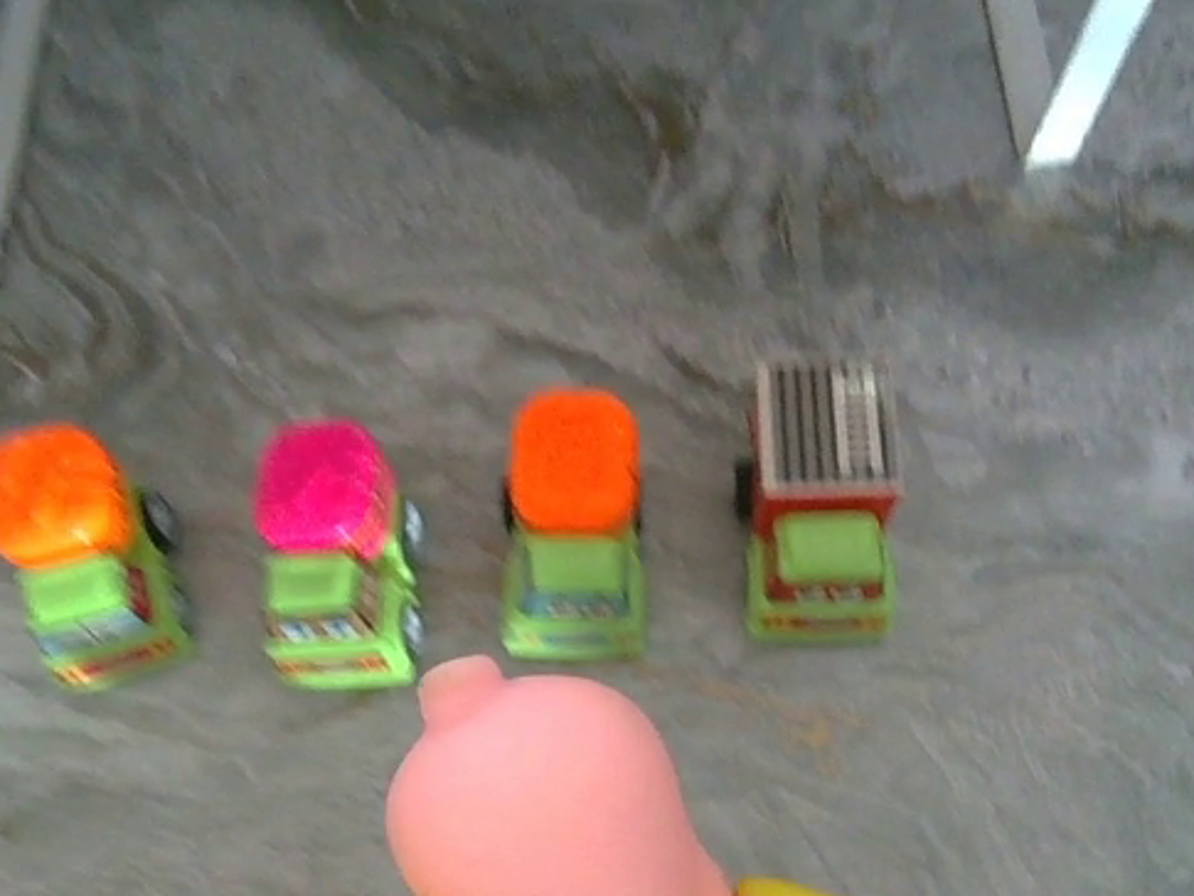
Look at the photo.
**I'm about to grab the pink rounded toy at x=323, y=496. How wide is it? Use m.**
0.027 metres.

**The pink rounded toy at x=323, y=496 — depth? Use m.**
0.190 metres.

